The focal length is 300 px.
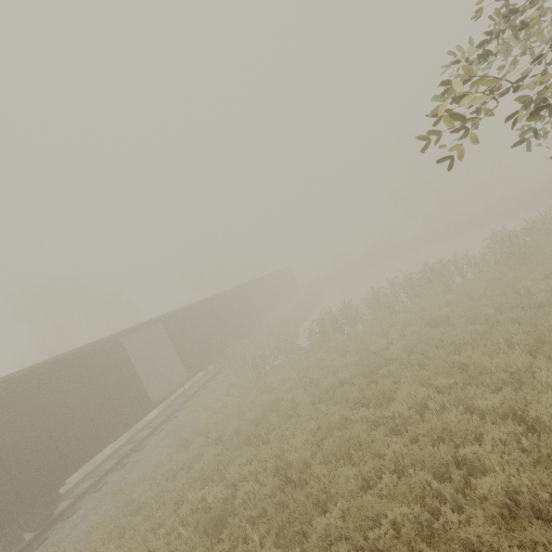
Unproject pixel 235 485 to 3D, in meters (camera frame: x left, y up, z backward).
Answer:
(1.06, -5.48, -7.59)

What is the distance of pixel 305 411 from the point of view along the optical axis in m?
9.11

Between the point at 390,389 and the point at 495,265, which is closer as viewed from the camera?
the point at 390,389

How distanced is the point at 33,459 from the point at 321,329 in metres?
12.2

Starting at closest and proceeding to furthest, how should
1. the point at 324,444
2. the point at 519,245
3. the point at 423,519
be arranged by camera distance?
the point at 423,519
the point at 324,444
the point at 519,245

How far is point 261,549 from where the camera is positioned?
18.5 feet

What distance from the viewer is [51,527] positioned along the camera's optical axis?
30.0 ft

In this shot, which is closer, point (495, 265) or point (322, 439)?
point (322, 439)

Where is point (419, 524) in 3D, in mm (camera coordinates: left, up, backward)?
(-2238, -3876, -4468)

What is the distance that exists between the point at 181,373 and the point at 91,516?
9555 millimetres

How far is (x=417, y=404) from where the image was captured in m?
7.20

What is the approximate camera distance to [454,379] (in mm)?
7405

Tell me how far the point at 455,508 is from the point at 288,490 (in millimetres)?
3179

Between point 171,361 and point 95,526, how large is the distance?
1154 cm

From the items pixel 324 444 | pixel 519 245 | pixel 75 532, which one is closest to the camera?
pixel 324 444

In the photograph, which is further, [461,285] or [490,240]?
[490,240]

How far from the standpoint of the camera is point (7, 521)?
7.88 meters

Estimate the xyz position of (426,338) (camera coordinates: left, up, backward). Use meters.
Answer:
(-5.24, -2.19, -10.19)

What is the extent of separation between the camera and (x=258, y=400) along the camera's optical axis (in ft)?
37.9

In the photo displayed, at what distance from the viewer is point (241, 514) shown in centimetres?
641
